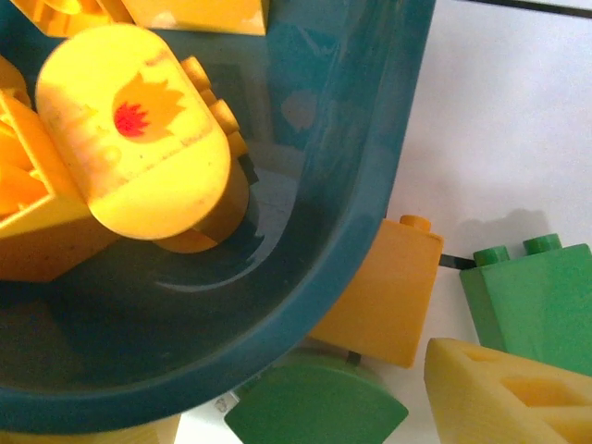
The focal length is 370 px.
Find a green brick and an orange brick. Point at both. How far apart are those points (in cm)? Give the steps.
Green brick: at (532, 300), depth ≈ 10.1 cm
Orange brick: at (388, 296), depth ≈ 10.1 cm
Difference in the image plane ≈ 4.0 cm
Depth difference = 10.1 − 10.1 = 0.0 cm
Straight-line distance = √(difference in the image plane² + depth difference²) = √(4.0² + 0.0²) = 4.0 cm
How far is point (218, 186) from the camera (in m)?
0.091
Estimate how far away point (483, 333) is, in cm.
11.0
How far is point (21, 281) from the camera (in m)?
0.103
